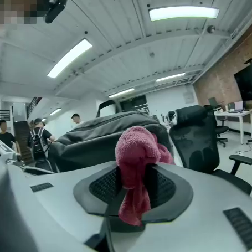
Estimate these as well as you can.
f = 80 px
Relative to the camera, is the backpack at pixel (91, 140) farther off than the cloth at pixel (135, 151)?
yes

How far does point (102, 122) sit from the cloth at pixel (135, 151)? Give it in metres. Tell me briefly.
Measured in 3D, the distance from the cloth at pixel (135, 151) to point (102, 122) is 0.142 m.

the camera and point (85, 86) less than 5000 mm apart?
yes

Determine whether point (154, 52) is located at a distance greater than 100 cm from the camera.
yes

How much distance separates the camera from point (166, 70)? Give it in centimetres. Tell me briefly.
Point (166, 70) appears at a camera distance of 284.7 cm.

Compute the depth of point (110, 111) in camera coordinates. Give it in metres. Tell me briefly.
The distance between the lens and point (110, 111) is 4.477 m.

